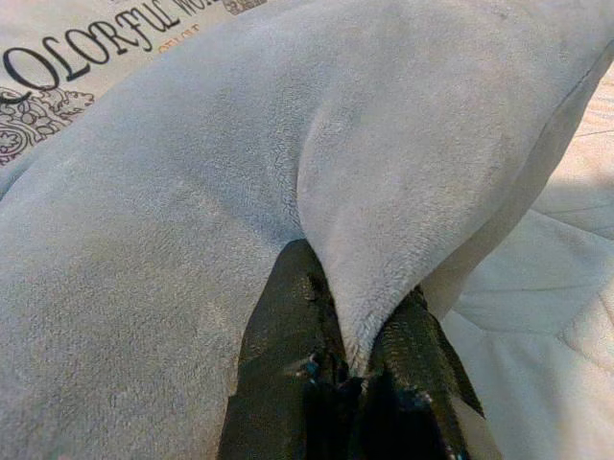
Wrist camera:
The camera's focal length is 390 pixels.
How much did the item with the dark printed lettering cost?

Can't tell from the photo

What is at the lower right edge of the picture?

It is a white quilted fabric surface, like bedding.

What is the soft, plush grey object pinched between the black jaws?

A grey pillow

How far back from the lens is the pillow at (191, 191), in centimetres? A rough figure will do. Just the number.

11

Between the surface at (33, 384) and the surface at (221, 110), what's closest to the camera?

surface at (33, 384)

